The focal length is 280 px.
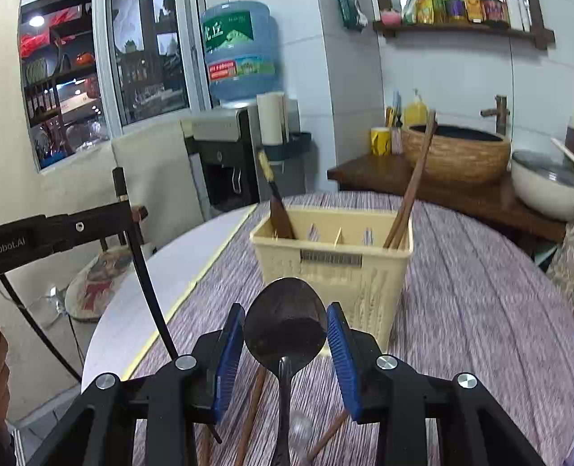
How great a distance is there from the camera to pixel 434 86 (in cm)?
90.4

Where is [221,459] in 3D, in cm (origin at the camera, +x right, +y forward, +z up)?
(-6.2, 19.3, -21.6)

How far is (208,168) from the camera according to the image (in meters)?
1.074

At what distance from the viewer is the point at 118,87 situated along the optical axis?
2.634 feet

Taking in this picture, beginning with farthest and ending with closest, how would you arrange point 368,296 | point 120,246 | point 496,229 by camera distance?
1. point 120,246
2. point 496,229
3. point 368,296

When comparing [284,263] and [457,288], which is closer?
[284,263]

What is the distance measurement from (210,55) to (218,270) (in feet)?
2.575

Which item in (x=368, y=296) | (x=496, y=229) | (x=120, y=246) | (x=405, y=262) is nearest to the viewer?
(x=405, y=262)

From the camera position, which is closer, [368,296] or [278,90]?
[368,296]

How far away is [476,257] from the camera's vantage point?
1.341 ft

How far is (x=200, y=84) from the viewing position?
3.392ft

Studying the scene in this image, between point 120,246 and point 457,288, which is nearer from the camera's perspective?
point 457,288

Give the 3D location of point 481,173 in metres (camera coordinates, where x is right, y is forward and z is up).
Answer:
(0.549, 0.626, 0.172)

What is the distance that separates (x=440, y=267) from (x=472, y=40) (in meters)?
0.966

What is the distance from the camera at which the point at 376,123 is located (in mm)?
1092

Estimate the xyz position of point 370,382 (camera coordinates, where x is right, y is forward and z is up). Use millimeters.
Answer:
(25, 71, -44)

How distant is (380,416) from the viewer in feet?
0.203

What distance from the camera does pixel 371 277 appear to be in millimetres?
221

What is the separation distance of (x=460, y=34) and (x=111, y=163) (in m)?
1.426

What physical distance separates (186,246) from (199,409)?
535 millimetres

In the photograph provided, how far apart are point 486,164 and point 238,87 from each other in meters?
0.825

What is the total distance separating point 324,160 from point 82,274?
0.942m

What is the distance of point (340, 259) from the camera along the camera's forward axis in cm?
22.3
